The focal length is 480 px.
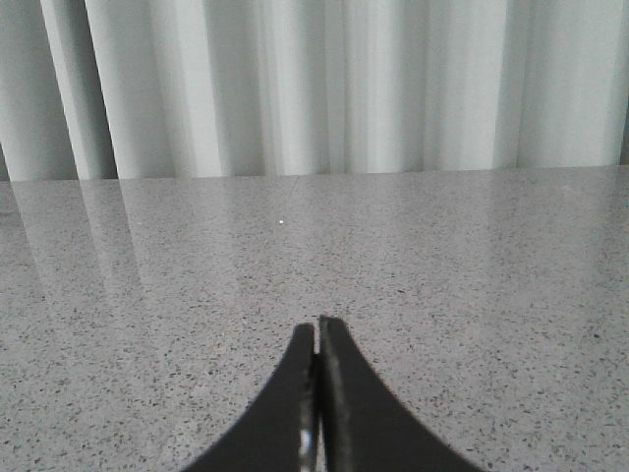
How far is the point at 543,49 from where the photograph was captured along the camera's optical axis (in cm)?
64.9

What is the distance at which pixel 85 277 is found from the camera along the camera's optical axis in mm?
415

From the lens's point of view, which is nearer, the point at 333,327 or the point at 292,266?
the point at 333,327

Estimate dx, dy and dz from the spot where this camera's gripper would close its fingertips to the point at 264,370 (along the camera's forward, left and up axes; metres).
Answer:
(0.165, 0.030, -0.053)

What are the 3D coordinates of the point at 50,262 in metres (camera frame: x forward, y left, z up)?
(0.450, 0.240, -0.034)

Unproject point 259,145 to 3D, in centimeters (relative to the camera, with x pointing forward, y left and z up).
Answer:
(73.5, 7.8, 12.1)

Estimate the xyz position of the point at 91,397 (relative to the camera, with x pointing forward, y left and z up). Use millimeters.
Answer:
(268, 121, -95)

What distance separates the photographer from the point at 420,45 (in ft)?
2.145

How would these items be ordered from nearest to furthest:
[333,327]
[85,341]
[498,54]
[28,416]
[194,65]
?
[333,327] → [28,416] → [85,341] → [498,54] → [194,65]

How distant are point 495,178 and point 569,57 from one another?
0.606 feet

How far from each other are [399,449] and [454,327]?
0.866 ft

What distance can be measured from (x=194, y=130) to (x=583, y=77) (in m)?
0.536

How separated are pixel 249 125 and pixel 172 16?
6.86 inches

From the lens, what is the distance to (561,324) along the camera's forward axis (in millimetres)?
312

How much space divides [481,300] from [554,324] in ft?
0.161

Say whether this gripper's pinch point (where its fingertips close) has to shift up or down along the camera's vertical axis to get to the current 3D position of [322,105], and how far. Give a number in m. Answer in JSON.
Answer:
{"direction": "up", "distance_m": 0.201}

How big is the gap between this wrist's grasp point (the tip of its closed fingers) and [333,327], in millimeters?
12

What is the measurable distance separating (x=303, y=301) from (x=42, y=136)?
1.949ft

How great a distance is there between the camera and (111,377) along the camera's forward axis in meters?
0.284

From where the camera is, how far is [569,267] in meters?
0.385

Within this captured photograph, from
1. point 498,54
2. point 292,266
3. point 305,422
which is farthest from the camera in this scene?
point 498,54

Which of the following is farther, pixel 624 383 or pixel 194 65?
pixel 194 65

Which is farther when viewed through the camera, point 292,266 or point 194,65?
point 194,65

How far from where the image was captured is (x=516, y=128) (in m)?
0.690

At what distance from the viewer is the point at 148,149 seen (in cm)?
73.5

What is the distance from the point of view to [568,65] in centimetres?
64.3

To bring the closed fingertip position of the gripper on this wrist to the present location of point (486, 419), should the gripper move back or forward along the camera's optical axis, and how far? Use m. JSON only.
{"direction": "forward", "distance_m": 0.122}
